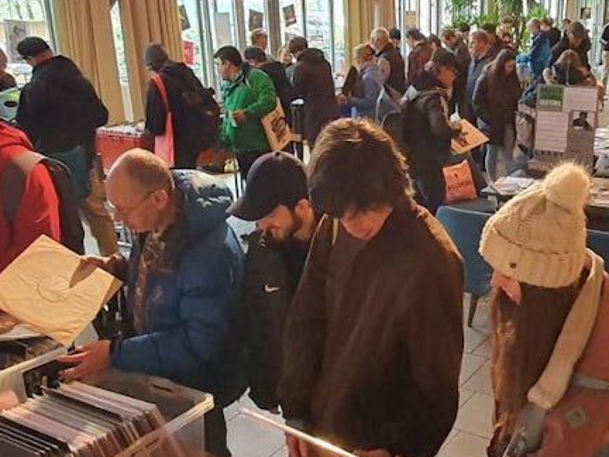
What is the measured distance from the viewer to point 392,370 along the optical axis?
1643 mm

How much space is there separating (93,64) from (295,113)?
7.03ft

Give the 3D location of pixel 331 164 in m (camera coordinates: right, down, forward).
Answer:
(0.05, -0.13, 1.50)

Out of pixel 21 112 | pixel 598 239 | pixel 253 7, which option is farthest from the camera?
pixel 253 7

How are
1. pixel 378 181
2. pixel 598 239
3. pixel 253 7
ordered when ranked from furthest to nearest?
pixel 253 7, pixel 598 239, pixel 378 181

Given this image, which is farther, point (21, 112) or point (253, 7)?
point (253, 7)

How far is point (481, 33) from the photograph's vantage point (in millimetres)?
7444

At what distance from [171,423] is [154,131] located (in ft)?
12.9

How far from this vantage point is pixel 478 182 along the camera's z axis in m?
5.01

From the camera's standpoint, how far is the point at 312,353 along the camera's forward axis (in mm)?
1755

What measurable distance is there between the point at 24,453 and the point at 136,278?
2.66 ft

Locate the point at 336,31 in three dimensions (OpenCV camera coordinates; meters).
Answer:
(0.43, -3.13, 11.87)

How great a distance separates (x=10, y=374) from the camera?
1517 mm

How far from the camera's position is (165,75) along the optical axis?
514 centimetres

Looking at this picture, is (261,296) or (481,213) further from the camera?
(481,213)

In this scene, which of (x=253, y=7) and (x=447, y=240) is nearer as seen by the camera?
(x=447, y=240)

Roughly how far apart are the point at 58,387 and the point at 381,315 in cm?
71

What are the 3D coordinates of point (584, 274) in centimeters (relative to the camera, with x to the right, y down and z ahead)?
(45, 8, 127)

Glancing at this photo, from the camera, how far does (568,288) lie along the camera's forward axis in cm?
126

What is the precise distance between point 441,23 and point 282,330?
1422 centimetres

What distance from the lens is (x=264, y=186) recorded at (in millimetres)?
1826

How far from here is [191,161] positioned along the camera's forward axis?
17.2ft

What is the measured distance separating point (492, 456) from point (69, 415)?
0.88m
